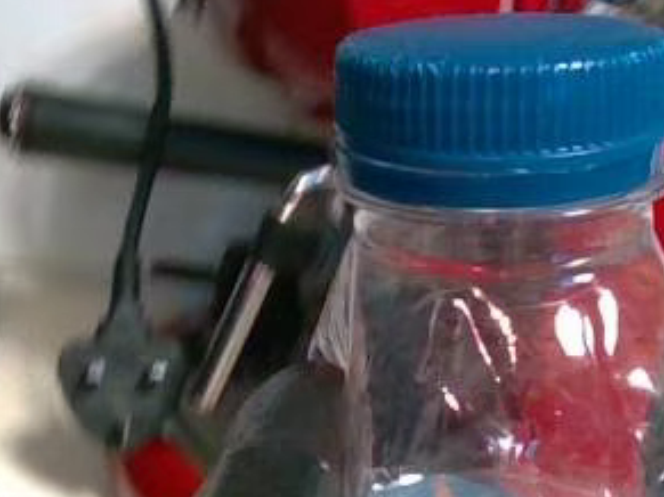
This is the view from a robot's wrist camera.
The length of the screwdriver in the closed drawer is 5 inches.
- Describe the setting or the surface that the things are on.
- The things are in a cluttered spot with a pale, blurry surface behind them.
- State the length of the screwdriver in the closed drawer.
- 5 inches
- Estimate how far the point at (190,427) lies from the blue cap at (505,110) in the physical scene. (in centimetres) Round it. Answer in a sentence.
- The real-world distance between the blue cap at (505,110) and the point at (190,427) is approximately 27 centimetres.
- Estimate the camera's range to the blue cap at (505,110). (in centimetres) Round it. Answer in a sentence.
- In this image, the depth of the blue cap at (505,110) is roughly 7 centimetres.
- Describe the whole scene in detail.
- A clear plastic bottle with a ribbed blue cap stands close to the camera on the right. Behind it on the left are a dark plug with a cable, a dark rod-shaped object and a shiny metal rod, all somewhat blurred. Patches of red show in the background and through the clear plastic, against a pale backdrop.
- Would you say the point at (430,64) lies more than 10 centimetres from where the camera is?
- no
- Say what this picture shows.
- It shows a close-up of a clear plastic bottle with a blue cap, with a dark plug and cable and other blurry items behind it.
